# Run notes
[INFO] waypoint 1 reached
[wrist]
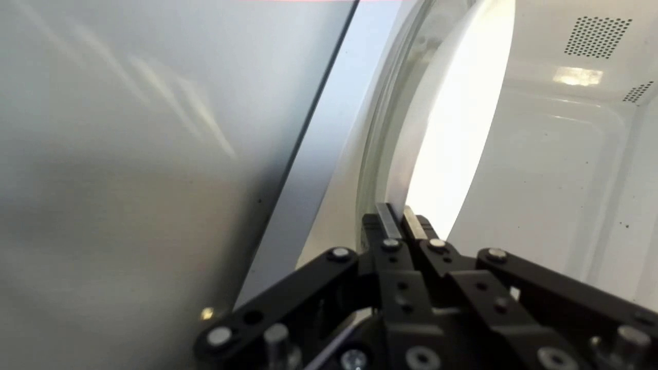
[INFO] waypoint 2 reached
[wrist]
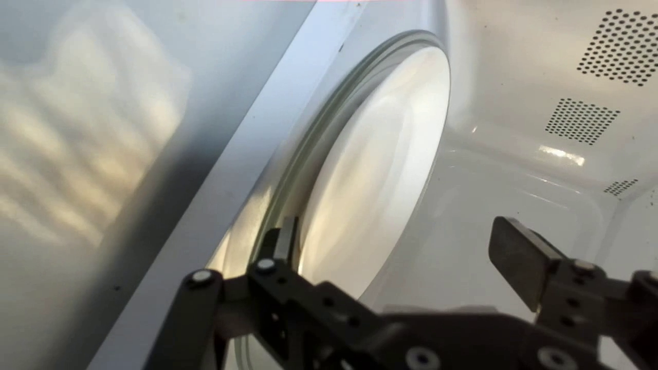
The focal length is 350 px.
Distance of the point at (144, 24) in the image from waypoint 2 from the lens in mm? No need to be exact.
132 mm.
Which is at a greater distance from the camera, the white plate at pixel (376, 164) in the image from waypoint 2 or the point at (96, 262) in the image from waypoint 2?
The white plate at pixel (376, 164) in the image from waypoint 2.
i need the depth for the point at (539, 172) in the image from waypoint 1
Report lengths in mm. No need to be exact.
406 mm.
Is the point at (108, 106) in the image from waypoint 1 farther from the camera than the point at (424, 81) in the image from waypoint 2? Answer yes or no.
No.
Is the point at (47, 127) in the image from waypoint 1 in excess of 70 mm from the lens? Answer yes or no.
Yes.
